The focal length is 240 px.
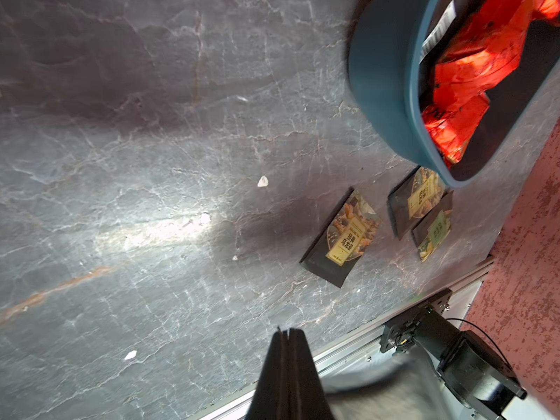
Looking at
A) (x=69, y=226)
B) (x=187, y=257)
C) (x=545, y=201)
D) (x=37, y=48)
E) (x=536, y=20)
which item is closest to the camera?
(x=37, y=48)

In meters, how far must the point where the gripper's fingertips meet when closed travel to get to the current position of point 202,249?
0.104

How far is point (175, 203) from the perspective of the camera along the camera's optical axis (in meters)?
0.155

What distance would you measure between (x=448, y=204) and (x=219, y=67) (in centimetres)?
35.3

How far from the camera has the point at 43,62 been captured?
0.104 meters

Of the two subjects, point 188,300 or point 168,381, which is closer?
point 188,300

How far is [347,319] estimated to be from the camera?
329mm

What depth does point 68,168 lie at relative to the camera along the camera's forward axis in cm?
12.3

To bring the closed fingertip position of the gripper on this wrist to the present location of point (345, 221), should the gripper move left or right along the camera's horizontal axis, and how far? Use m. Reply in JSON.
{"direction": "right", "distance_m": 0.063}

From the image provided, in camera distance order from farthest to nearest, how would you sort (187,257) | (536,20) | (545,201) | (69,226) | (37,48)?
(545,201), (536,20), (187,257), (69,226), (37,48)

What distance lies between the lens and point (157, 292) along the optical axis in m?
0.174

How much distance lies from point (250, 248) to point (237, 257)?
0.51 inches

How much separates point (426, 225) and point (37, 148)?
38.6 cm

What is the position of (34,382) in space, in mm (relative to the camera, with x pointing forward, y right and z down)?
(157, -157, 103)

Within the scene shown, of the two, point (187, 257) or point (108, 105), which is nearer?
point (108, 105)

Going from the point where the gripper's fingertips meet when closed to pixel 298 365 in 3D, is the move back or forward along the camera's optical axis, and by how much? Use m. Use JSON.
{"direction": "back", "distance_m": 0.022}

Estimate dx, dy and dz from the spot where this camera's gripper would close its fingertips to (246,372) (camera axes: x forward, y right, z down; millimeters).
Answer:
(168, -40, 119)

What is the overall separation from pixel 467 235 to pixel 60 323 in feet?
1.847

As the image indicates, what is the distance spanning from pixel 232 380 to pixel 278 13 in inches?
12.16

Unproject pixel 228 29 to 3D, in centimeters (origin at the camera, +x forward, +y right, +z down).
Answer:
(13.0, -2.8, -9.3)

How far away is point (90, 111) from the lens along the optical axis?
0.387 ft

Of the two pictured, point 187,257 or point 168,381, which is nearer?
point 187,257

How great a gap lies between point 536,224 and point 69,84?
786 millimetres

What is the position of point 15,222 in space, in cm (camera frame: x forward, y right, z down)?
(12.2, -13.0, 0.6)

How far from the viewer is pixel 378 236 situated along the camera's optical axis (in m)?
0.284

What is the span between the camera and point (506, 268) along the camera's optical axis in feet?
1.854

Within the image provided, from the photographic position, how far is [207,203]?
0.541 ft
